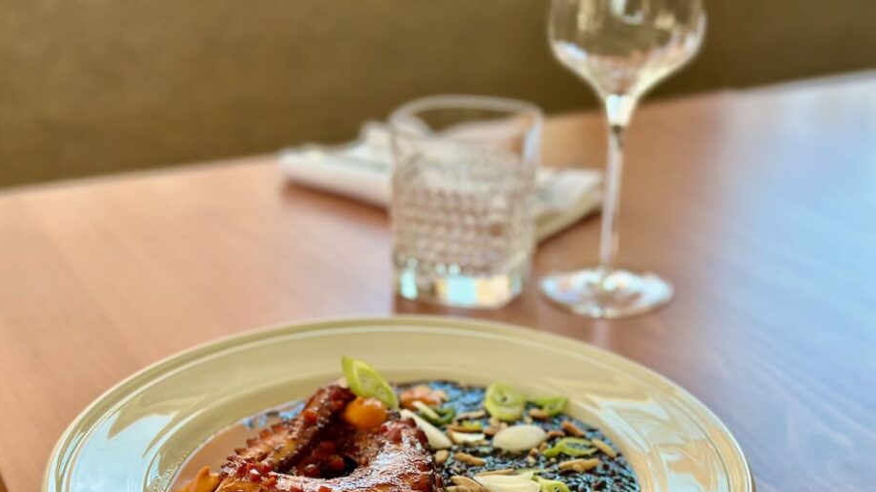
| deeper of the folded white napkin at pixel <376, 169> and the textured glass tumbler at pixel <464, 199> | the folded white napkin |
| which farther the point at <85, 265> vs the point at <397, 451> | the point at <85, 265> |
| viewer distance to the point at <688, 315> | 34.2 in |
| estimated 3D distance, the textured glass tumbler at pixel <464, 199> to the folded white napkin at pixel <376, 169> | 7.3 in |
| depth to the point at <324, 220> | 41.0 in |
